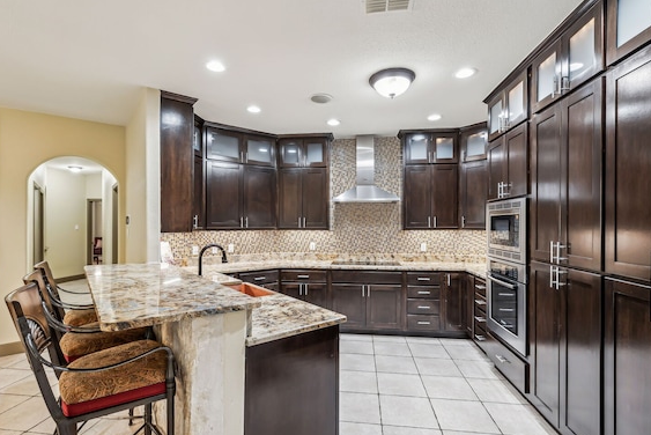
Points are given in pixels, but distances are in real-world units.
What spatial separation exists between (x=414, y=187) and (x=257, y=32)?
119 inches

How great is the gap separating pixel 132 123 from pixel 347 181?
299 cm

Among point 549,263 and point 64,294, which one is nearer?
point 549,263

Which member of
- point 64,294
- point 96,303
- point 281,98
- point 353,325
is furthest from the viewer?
point 64,294

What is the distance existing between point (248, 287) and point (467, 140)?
3.56 meters

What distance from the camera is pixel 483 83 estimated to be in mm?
3054

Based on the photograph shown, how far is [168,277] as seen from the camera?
2.00 meters

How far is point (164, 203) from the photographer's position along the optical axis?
319 centimetres

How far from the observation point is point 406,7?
198 centimetres

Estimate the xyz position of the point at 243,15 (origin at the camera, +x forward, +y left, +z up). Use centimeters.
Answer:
(205, 53, 130)

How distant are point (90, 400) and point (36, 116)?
4.09m

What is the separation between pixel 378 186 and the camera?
4.81 meters

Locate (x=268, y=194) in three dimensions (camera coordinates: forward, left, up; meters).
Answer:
(4.68, 0.85, 0.33)

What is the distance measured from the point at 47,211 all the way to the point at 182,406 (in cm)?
850

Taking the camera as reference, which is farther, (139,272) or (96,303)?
(139,272)

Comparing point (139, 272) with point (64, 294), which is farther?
point (64, 294)

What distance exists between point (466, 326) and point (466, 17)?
3367 mm

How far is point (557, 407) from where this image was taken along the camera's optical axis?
208 centimetres

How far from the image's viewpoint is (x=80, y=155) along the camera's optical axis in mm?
3946

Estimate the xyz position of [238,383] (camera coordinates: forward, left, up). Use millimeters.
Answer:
(1328, 377, -723)

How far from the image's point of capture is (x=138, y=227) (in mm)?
3249

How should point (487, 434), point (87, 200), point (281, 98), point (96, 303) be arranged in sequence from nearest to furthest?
point (96, 303), point (487, 434), point (281, 98), point (87, 200)

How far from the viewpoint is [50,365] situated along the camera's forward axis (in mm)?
1178
